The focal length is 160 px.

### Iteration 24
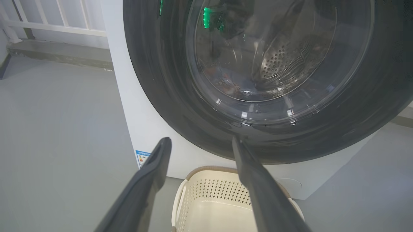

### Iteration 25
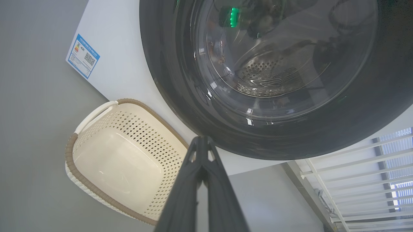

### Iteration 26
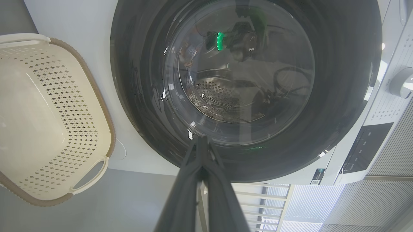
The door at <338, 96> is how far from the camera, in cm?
It's 26.6 cm away.
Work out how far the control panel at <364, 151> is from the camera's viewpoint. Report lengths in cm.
The camera is 34.5 cm from the control panel at <364, 151>.
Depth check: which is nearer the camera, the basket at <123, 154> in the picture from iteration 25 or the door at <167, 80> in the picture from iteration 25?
The door is nearer.
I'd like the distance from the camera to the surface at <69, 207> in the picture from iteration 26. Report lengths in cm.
It's roughly 41.4 cm from the lens.
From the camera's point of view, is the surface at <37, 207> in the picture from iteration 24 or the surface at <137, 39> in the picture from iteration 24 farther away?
The surface at <37, 207> in the picture from iteration 24 is deeper.
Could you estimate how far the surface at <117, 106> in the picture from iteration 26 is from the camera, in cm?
The surface at <117, 106> in the picture from iteration 26 sits about 39.3 cm away.
